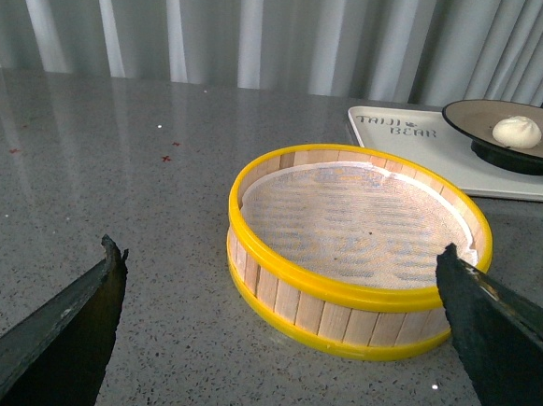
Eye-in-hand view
Operator: Is the yellow-rimmed wooden steamer basket located at (339, 310) on the left or right of the gripper as seen in the photo? Reply in plain English.
Robot: Aligning the TCP with the yellow-rimmed wooden steamer basket located at (339, 310) requires a shift to the right.
Operator: Forward gap along the gripper's axis between gripper tips and the yellow-rimmed wooden steamer basket located at (339, 310) in cm? No need to be exact. Reply in plain English.
Robot: In the gripper's forward direction, the gap from the tips to the yellow-rimmed wooden steamer basket located at (339, 310) measures 9 cm.
Operator: Going by the picture from the wrist, should the gripper shift up or shift down to point at the yellow-rimmed wooden steamer basket located at (339, 310)? Reply in plain English.
Robot: In my own camera frame, to point at the yellow-rimmed wooden steamer basket located at (339, 310) I have to go down.
